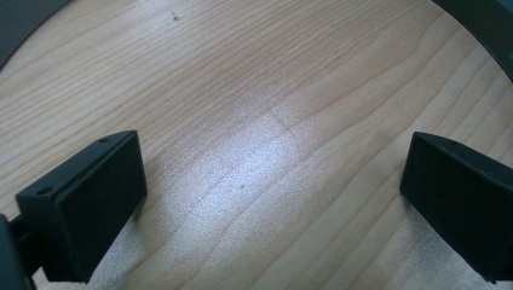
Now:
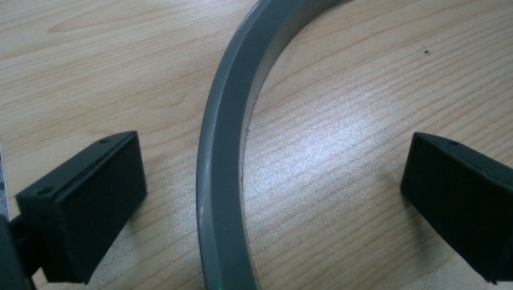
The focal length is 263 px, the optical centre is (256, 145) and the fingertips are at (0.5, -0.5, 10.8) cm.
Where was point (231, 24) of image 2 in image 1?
out of view
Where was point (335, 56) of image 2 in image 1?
[83, 36]
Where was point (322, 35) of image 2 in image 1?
[73, 18]
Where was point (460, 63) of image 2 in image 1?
[205, 23]
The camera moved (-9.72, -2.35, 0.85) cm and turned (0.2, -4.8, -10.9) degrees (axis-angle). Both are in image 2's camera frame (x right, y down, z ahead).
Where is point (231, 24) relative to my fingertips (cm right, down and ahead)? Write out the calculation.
Match in image 1: out of view, so can't triangulate
Depth ≈ 12.8 cm
Right of the camera = (x − centre x) × depth ÷ focal length = (231 − 256) × 12.8 ÷ 263 = -1.2 cm
Down from the camera = (y − centre y) × depth ÷ focal length = (24 − 145) × 12.8 ÷ 263 = -5.9 cm
From the fingertips = (right, down, depth) − fingertips = (-1.2, -5.9, 12.8) − (0.5, -0.5, 10.8) = (-1.7, -5.4, 2.0) cm
Between the fingers? no
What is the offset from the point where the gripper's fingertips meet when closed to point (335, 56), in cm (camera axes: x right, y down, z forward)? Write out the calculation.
Match in image 1: (83, 36)
Lens distortion: small
Corrected for the turn = (83, 36) rotated by (-0.2, 4.8, 10.9) degrees = (135, 15)
Disparity in x = 135 − 335 = -200 px
Pixels from centre = 135 − 256 = -121 px
Depth = (focal length × move right − pixels from centre × move ahead) ÷ disparity = (263 × (-9.72) − (-121) × 0.85) ÷ (-200) = (-2556.36 − (-102.85)) ÷ (-200) = -2453.51 ÷ (-200) = 12.3 cm
Right of the camera = (x − centre x) × depth ÷ focal length = (335 − 256) × 12.3 ÷ 263 = 3.7 cm
Down from the camera = (y − centre y) × depth ÷ focal length = (56 − 145) × 12.3 ÷ 263 = -4.2 cm
From the fingertips = (right, down, depth) − fingertips = (3.7, -4.2, 12.3) − (0.5, -0.5, 10.8) = (3.2, -3.7, 1.5) cm
Between the fingers? no
